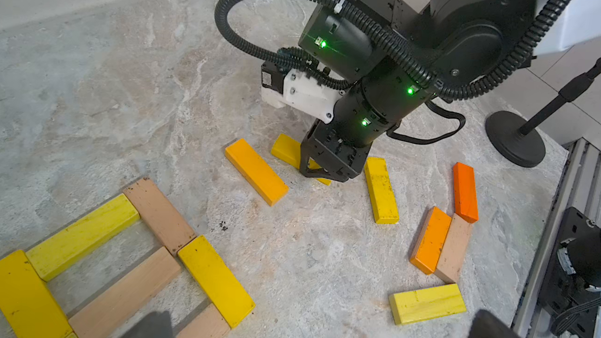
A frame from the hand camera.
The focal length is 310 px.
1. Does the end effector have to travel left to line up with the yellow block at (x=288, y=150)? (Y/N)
Y
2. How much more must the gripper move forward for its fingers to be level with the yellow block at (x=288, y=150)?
~30.5 cm
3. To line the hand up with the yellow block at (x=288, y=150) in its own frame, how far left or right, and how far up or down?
left 4.1 cm; down 11.0 cm
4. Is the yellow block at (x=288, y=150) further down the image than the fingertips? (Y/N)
N
